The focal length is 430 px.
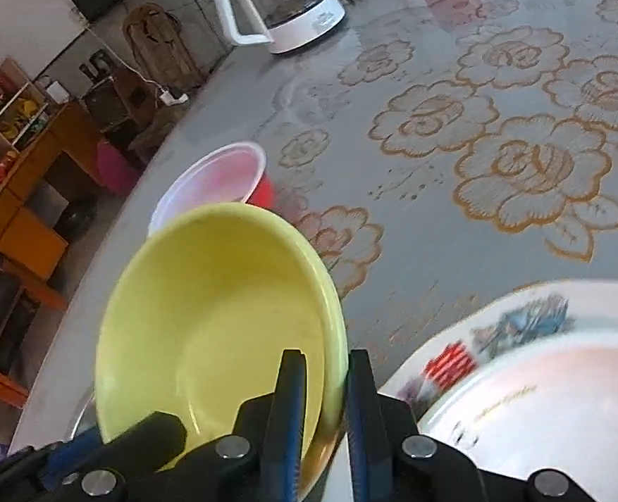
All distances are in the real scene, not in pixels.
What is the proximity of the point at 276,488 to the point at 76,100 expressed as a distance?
3.20m

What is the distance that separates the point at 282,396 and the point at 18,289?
2.79m

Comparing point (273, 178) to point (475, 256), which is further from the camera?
point (273, 178)

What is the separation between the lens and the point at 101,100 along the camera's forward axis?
2.46 metres

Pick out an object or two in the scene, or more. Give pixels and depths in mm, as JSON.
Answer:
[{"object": "yellow bowl", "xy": [219, 334], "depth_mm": 179}]

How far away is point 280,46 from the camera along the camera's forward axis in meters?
0.58

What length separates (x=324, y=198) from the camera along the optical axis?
34.6 centimetres

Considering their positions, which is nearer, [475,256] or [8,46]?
[475,256]

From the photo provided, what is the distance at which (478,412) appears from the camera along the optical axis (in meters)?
0.16

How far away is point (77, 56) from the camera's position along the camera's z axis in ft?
7.61

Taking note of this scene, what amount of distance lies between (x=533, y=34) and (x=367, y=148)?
21.3cm

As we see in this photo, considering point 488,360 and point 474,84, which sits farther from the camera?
point 474,84

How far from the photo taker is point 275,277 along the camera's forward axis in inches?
6.44

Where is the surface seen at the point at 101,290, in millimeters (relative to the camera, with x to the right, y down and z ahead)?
(-231, 44, 445)

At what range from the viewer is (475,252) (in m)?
0.24

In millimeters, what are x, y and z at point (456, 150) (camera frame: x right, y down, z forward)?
(109, -75, 304)

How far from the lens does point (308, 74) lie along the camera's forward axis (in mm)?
520

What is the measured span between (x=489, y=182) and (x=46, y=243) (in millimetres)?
2894
